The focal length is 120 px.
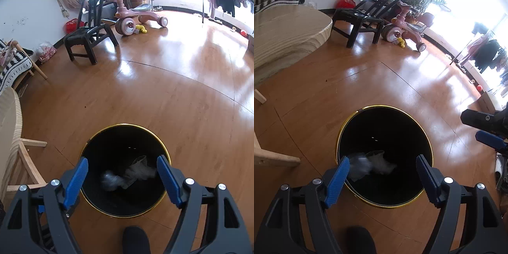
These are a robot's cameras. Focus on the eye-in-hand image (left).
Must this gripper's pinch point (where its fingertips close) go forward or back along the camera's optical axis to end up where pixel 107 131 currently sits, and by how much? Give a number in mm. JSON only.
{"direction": "forward", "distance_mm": 213}

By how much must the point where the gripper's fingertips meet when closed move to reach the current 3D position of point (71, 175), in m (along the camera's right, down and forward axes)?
(-0.040, 0.000, -0.048)

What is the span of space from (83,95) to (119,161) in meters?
0.53

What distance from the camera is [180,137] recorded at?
53.0 cm

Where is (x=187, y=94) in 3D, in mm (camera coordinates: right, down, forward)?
(347, -184, 615)

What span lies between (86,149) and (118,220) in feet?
1.26

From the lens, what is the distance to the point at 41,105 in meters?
0.86

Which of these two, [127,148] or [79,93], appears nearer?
[127,148]

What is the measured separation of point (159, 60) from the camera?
776mm

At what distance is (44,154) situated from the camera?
25.42 inches

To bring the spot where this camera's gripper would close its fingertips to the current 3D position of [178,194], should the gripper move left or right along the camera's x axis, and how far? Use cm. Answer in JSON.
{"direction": "right", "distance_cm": 3.8}

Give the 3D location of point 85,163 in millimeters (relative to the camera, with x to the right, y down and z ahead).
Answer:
(-38, 34, 102)

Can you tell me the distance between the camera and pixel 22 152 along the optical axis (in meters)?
0.42

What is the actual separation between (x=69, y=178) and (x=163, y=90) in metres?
0.68

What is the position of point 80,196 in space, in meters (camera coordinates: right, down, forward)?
(-0.233, 0.355, 0.502)

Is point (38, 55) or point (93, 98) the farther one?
point (38, 55)

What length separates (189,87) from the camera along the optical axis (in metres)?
0.63

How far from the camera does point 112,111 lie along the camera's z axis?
665mm

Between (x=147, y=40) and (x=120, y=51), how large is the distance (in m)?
0.31

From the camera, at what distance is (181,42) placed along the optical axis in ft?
2.81

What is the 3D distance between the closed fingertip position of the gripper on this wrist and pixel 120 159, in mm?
372

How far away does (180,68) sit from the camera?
711mm

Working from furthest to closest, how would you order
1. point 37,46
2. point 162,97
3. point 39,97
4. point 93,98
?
1. point 37,46
2. point 39,97
3. point 93,98
4. point 162,97

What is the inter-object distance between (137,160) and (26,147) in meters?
0.90

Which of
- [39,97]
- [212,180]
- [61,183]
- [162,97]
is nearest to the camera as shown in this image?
[61,183]

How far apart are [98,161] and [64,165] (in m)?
0.33
